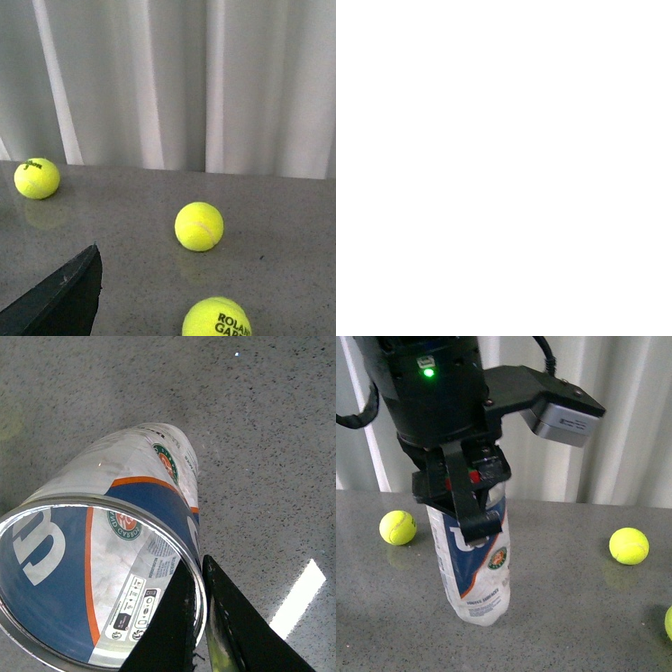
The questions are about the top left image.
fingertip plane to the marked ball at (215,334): 13.5 centimeters.
